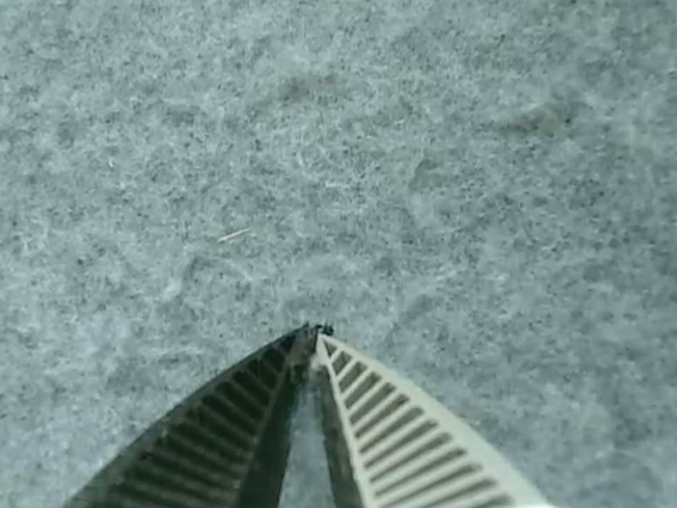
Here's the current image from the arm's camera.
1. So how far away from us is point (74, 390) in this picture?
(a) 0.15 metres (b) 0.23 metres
a
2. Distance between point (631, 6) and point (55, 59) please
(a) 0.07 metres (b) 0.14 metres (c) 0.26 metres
b
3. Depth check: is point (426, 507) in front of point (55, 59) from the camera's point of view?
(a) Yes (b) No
a
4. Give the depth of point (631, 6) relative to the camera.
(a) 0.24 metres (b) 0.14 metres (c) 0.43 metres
b
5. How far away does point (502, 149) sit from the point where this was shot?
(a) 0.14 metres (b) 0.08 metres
a
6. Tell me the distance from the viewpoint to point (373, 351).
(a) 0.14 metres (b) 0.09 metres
a
